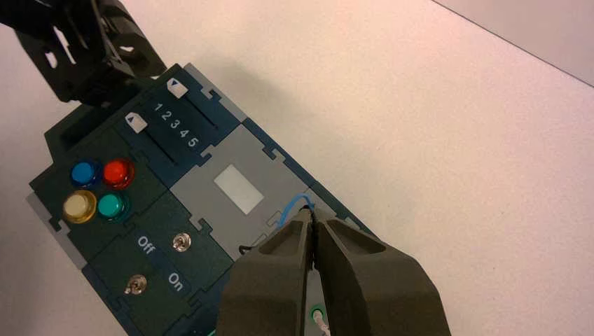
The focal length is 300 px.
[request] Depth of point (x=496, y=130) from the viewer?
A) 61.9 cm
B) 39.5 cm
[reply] B) 39.5 cm
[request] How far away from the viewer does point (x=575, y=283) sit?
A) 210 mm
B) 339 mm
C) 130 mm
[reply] B) 339 mm
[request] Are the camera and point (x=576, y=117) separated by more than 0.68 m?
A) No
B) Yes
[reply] A) No
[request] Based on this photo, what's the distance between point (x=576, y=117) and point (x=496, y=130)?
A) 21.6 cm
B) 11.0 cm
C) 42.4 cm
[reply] B) 11.0 cm
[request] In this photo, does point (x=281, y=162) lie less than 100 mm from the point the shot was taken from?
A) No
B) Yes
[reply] A) No
